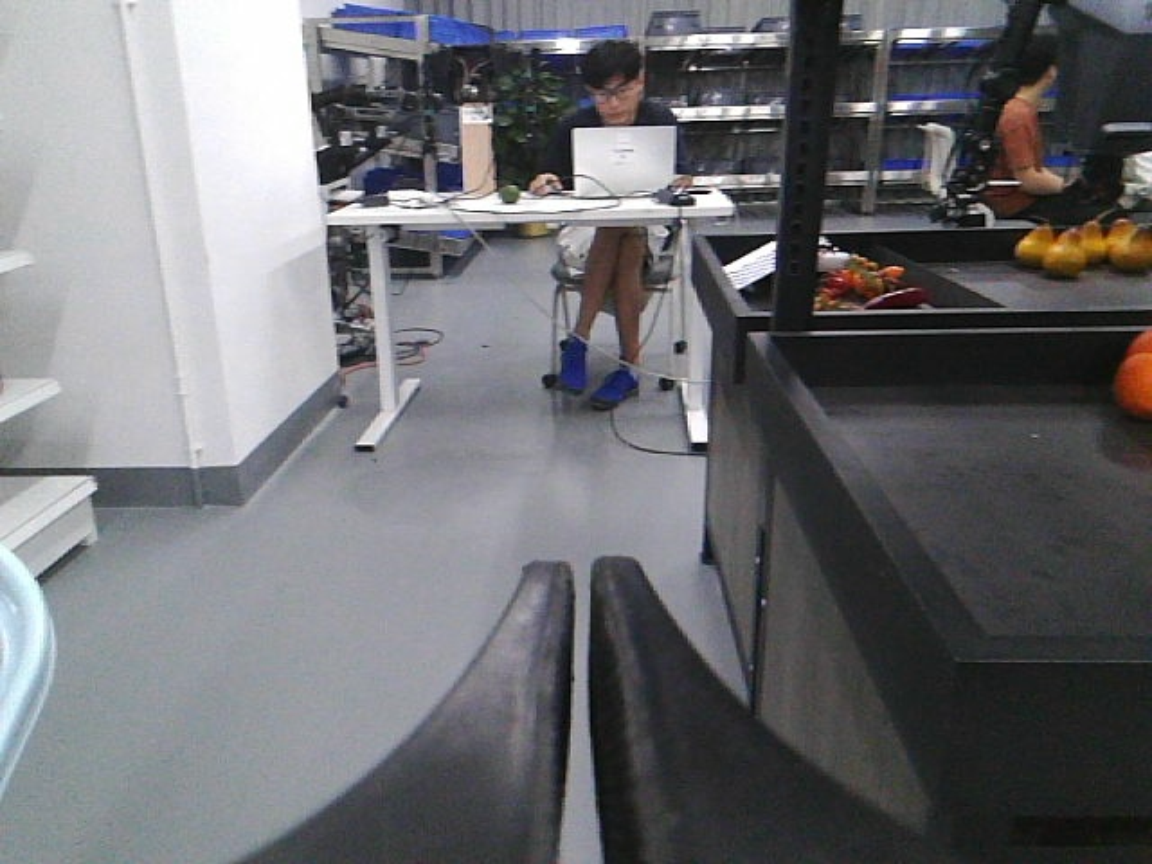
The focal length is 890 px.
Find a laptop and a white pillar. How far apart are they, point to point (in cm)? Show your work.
Laptop: at (625, 161), depth ≈ 283.3 cm
White pillar: at (218, 236), depth ≈ 239.3 cm
Difference across the image ≈ 115.9 cm
Depth difference = 283.3 − 239.3 = 44.0 cm
Straight-line distance = √(difference across the image² + depth difference²) = √(115.9² + 44.0²) = 124.0 cm
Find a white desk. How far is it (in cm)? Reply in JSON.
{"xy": [524, 206], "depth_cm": 273.5}
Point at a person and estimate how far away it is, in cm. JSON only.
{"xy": [612, 108], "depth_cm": 319.8}
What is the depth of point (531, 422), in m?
3.10
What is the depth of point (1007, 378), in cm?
115.3
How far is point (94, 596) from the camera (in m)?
2.05
